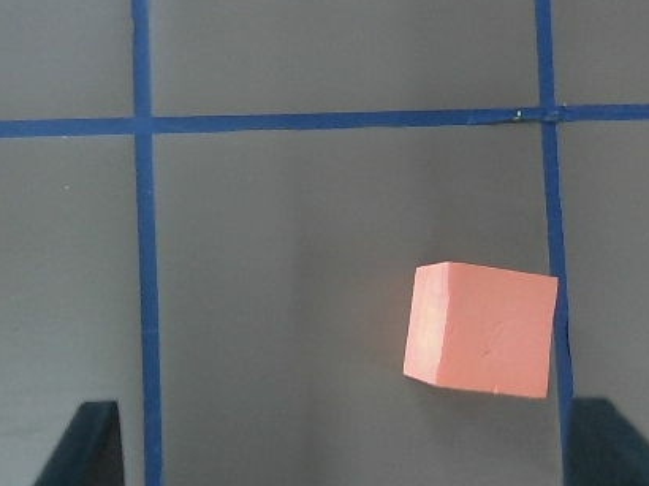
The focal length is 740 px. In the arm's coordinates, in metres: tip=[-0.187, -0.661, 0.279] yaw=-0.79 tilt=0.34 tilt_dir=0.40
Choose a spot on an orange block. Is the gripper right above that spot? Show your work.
Orange block: pixel (482, 320)
Spot straight below the gripper: (263, 360)
Error right in the picture ≈ 0.105 m
Error up in the picture ≈ 0.021 m
Picture right, in the arm's axes = (cos(yaw), sin(yaw)) = (cos(-0.79), sin(-0.79)) = (0.704, -0.710)
Picture up, in the arm's axes = (-sin(yaw), cos(yaw)) = (0.710, 0.704)
Move = error right · picture right + error up · picture up = 0.105 · (0.704, -0.710) + 0.021 · (0.710, 0.704) = (0.089, -0.060) m
New position = tip + move = (-0.187, -0.661) + (0.089, -0.060) = (-0.098, -0.721) m
Distance to move = √(0.089² + (-0.060)²) = 0.107 m
Lined up (within 0.02 m)? 0.107 ≥ 0.02, so no
